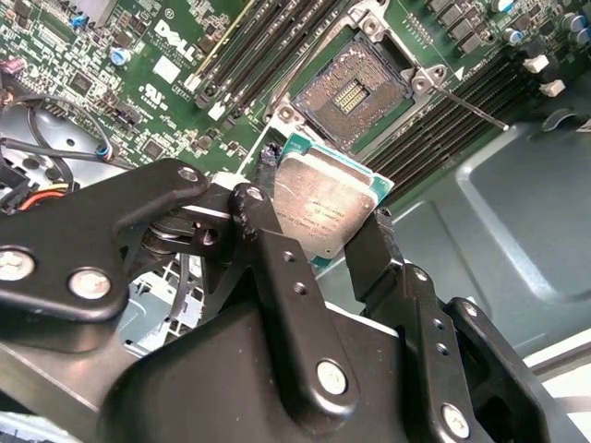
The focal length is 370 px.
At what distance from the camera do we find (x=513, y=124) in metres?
0.24

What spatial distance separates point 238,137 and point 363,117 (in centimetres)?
8.5

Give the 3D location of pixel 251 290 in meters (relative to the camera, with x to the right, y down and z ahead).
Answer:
(-0.011, 0.017, 0.090)

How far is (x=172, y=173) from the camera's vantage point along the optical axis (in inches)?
4.03

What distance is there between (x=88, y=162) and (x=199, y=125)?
0.10 meters

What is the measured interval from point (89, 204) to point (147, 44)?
0.18 m

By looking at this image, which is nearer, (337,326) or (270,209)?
(337,326)

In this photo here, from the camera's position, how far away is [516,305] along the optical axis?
169mm

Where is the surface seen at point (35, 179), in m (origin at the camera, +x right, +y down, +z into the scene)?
(-0.180, -0.028, 0.252)

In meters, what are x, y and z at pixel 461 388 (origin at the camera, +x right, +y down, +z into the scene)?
(0.034, 0.035, 0.075)

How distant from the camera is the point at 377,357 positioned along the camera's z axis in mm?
80

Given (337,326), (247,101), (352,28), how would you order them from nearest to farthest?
(337,326)
(352,28)
(247,101)

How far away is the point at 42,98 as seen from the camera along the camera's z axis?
0.23 m

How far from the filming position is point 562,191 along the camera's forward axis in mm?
192

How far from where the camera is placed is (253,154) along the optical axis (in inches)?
10.14

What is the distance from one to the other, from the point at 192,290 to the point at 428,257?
0.649ft

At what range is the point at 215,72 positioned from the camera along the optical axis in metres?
0.22

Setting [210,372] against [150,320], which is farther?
[150,320]

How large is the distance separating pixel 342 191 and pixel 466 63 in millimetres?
144

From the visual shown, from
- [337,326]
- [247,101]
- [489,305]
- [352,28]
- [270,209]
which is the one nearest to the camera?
[337,326]

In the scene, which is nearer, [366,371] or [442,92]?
[366,371]

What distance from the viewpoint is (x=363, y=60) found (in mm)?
217

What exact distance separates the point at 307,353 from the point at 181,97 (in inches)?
8.39
